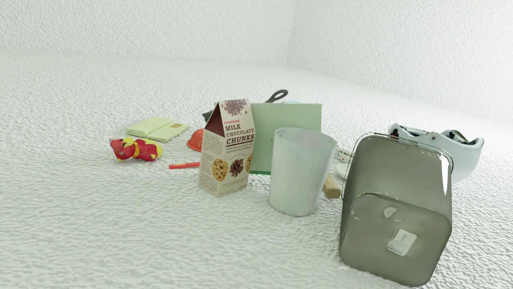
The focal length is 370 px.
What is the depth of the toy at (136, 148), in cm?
92.2
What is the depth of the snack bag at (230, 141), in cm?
82.0
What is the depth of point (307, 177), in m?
0.729
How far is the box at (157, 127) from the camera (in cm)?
116.1
